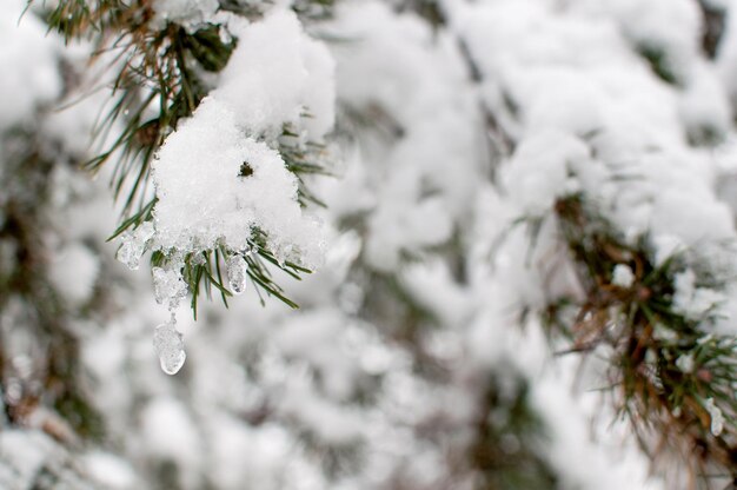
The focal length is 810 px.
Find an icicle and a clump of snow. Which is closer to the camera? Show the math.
Icicle: pixel (170, 346), depth ≈ 23.2 cm
Clump of snow: pixel (279, 78), depth ≈ 27.0 cm
Compare the depths: 23.2 < 27.0
Closer to the camera: icicle
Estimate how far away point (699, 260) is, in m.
0.314
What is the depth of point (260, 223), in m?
0.233
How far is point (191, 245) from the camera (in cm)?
22.9
